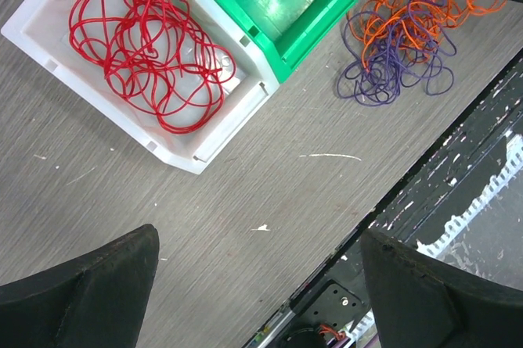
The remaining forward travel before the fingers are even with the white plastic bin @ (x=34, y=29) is 15.4 centimetres.
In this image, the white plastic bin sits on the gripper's left.
